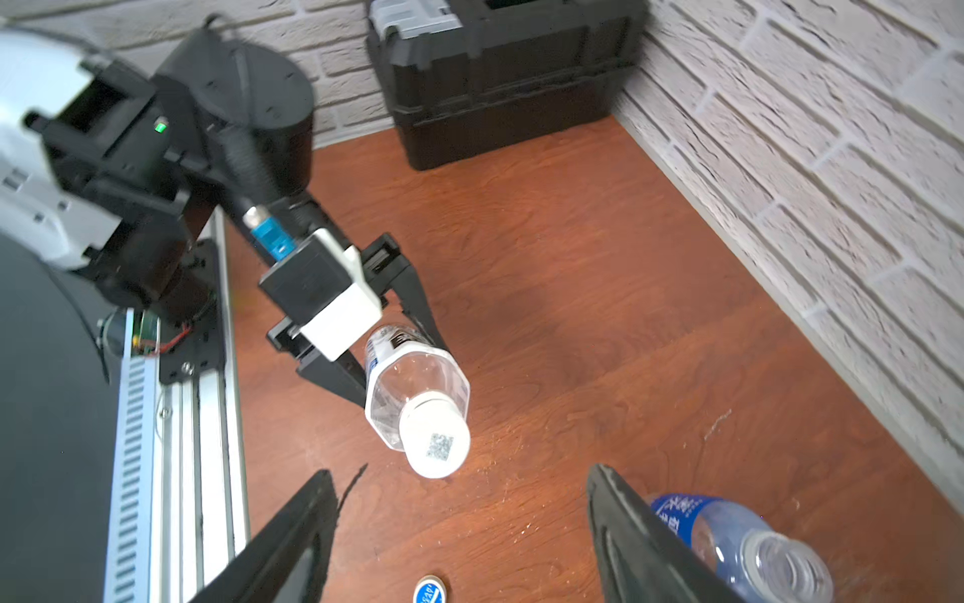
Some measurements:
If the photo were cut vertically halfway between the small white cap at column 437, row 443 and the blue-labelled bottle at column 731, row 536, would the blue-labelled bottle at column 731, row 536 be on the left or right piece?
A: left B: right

B

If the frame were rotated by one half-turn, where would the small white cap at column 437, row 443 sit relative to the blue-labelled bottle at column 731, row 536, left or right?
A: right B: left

A

